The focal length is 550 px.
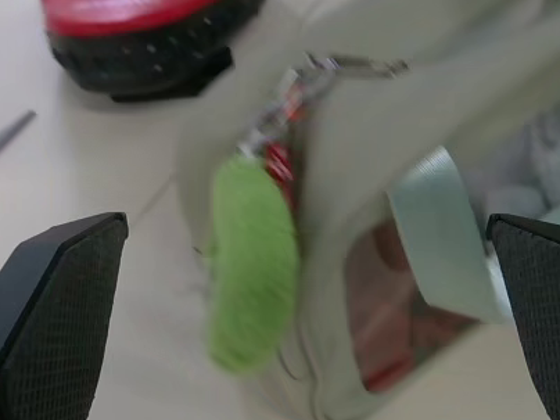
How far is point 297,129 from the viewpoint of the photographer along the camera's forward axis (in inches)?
6.88

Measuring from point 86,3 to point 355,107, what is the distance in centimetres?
26.7

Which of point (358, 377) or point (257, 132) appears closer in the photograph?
point (257, 132)

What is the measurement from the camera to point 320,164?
0.166 metres

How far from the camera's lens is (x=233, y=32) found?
1.317ft

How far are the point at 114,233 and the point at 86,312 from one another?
0.064ft

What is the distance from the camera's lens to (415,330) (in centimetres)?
23.7

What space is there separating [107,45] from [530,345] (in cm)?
32.1

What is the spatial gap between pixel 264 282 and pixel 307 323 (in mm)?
38

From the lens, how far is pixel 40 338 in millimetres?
66

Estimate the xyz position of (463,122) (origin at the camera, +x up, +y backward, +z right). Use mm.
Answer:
(25, -159, 53)

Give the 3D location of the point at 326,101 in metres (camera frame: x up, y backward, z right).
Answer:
(0.035, -0.176, 0.015)

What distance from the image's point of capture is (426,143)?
0.514 feet

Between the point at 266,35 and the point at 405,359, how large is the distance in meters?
0.293

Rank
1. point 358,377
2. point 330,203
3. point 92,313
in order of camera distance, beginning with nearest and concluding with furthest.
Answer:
point 92,313, point 330,203, point 358,377

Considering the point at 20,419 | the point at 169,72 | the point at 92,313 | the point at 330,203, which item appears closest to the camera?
the point at 20,419

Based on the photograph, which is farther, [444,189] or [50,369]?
[444,189]

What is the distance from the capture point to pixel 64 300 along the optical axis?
73 millimetres

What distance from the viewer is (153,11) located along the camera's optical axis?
0.348 meters

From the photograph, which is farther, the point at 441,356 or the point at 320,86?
the point at 441,356

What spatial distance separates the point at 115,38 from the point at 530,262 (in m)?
0.314

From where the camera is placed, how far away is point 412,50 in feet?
0.620

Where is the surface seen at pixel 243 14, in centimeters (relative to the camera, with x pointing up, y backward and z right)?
(14.6, -40.2, -2.7)
